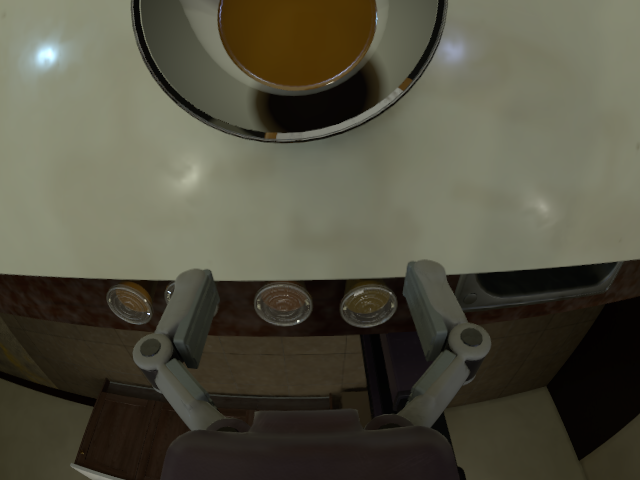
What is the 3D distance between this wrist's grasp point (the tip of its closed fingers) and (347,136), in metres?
0.148

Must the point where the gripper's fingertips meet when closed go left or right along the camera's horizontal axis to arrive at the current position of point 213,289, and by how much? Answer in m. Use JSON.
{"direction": "left", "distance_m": 0.035}

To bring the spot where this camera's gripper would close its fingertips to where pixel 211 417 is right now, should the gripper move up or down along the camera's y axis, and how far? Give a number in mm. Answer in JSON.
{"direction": "down", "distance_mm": 29}

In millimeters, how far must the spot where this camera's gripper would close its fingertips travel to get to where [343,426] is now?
66

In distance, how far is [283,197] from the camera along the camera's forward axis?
26.0cm

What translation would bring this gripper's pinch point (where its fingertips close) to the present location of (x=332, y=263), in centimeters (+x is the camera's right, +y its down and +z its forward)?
(1.5, 0.7, 18.0)

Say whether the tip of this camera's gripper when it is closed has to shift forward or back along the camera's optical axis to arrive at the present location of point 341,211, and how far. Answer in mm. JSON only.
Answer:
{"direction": "forward", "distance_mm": 150}

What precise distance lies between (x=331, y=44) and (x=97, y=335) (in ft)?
8.570

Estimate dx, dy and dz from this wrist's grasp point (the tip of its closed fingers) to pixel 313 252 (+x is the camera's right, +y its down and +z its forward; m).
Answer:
(-0.002, -0.004, 0.172)

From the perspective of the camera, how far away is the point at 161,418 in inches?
82.11

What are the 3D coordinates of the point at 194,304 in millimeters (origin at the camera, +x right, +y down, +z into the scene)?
(-40, 21, 99)

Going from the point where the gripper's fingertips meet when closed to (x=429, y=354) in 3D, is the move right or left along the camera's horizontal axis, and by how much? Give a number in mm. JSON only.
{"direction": "right", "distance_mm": 37}

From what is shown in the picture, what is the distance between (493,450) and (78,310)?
317.7cm

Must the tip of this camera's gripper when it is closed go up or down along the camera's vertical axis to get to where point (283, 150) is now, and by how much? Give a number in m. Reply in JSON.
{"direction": "up", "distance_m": 0.082}

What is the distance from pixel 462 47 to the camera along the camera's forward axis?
19.4cm

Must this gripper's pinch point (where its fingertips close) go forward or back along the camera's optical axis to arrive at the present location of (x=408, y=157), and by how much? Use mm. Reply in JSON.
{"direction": "forward", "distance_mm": 124}

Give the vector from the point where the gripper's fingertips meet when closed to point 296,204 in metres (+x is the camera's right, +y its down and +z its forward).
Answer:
(-0.015, -0.043, 0.145)

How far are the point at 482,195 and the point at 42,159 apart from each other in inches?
15.98

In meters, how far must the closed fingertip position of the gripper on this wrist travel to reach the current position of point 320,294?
0.556

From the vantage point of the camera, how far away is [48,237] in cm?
27.2
